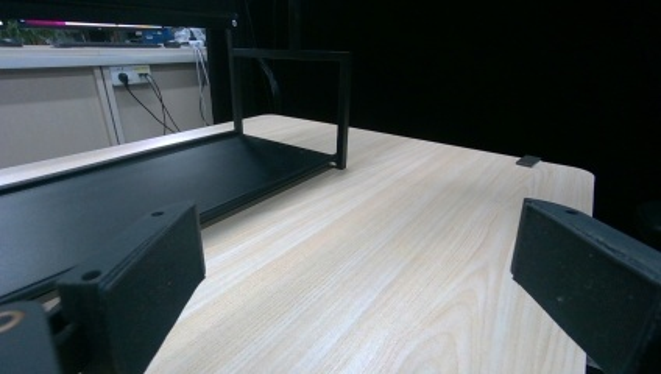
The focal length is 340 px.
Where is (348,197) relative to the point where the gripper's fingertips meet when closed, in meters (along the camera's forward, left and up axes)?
(0.259, -0.010, -0.003)

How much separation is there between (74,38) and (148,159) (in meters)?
1.74

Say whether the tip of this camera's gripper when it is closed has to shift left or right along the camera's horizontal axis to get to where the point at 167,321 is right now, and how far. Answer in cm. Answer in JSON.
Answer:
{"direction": "left", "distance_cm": 4.8}

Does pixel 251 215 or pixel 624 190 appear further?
pixel 624 190

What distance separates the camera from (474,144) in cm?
107.7

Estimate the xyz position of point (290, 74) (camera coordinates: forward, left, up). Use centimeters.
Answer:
(146.0, 17.2, 49.0)

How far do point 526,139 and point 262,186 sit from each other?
2.986 feet

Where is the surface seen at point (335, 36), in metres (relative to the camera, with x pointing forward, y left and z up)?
(1.276, -0.020, 0.571)

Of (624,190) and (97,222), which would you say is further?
(624,190)

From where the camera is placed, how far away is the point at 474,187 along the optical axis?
0.40 metres

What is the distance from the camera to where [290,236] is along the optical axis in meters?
0.29

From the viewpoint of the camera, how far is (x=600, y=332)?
0.07m

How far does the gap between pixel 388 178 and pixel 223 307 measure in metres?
0.27

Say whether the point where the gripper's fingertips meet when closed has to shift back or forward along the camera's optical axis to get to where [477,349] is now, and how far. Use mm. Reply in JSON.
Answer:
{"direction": "forward", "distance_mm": 70}

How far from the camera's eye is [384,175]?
436mm

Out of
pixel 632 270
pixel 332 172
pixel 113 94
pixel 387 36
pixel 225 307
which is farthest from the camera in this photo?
pixel 113 94

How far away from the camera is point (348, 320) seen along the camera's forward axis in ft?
0.67

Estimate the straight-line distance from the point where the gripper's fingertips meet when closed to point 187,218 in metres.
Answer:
0.05

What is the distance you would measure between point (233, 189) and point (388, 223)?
16.6 cm

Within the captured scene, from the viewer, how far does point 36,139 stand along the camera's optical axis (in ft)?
4.18

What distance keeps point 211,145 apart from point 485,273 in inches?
16.42

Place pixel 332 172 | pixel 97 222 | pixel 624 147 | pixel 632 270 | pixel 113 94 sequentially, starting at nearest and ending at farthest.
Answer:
pixel 632 270
pixel 97 222
pixel 332 172
pixel 624 147
pixel 113 94

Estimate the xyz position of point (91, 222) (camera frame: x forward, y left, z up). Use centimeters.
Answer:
(29.4, 20.9, -3.0)

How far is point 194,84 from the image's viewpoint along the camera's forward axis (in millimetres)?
1770

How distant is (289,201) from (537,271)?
11.40 inches

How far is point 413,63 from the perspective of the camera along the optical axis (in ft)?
3.69

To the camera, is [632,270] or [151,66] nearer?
[632,270]
